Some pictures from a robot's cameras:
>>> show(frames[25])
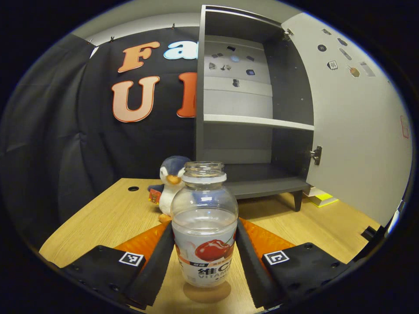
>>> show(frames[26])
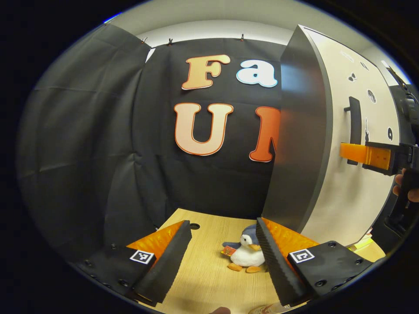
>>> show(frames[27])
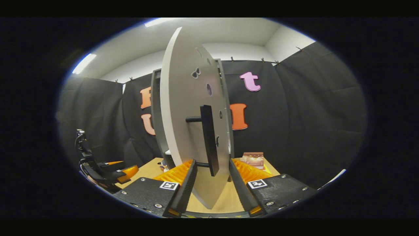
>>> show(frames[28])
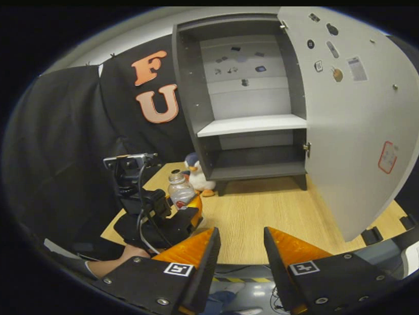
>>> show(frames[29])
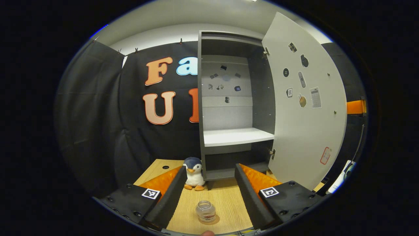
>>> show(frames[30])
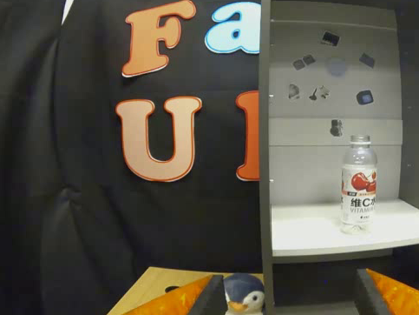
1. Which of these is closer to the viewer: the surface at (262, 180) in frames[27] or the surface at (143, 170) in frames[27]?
The surface at (262, 180) in frames[27]
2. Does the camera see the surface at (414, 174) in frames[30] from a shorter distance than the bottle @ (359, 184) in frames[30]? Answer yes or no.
No
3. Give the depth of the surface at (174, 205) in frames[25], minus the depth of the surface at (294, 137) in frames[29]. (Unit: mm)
-191 mm
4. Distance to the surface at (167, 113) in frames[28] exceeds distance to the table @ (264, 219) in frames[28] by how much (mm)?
489 mm
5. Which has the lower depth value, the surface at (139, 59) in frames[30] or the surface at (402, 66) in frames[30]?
The surface at (402, 66) in frames[30]
